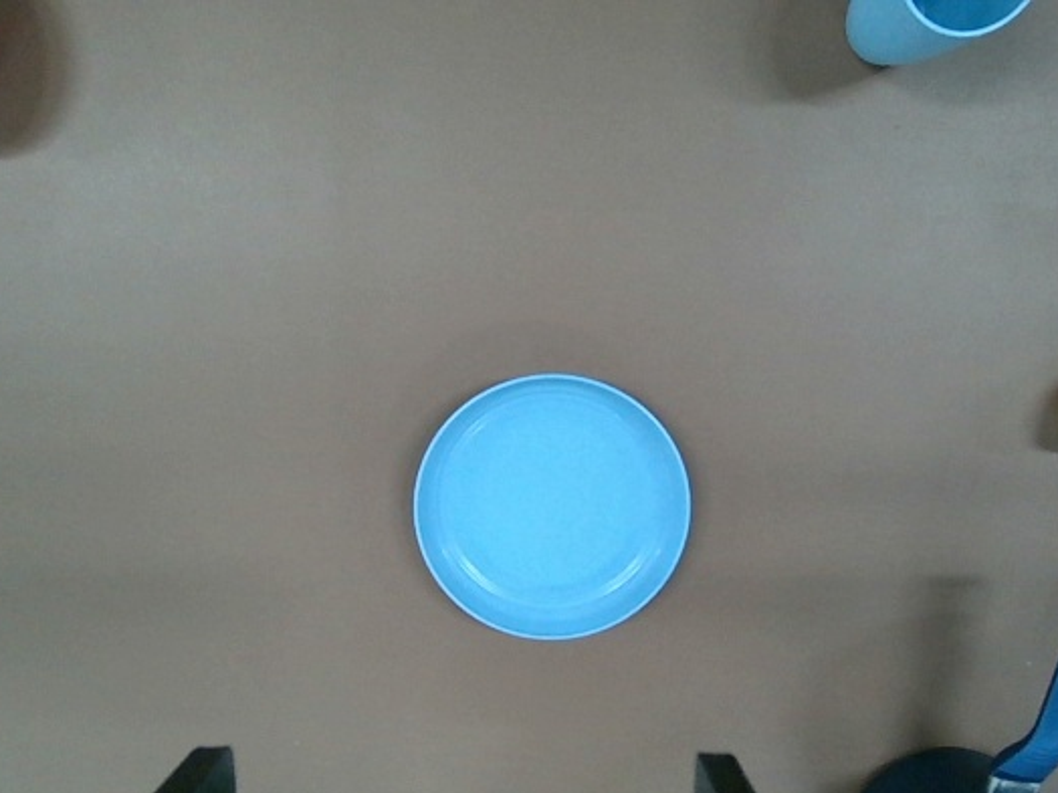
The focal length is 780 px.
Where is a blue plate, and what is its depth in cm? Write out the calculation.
Position in the image: (552, 485)
Edge pixels: (414, 506), (689, 506)
Span in the image = 689 - 414 = 275 px
Actual span ≈ 19.9 cm
Distance from the camera = focal length · actual span / span in the image = 780 · 19.9 / 275 = 56.4 cm
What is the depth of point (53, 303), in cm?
55.4
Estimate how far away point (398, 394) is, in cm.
56.9
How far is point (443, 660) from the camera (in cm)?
62.1
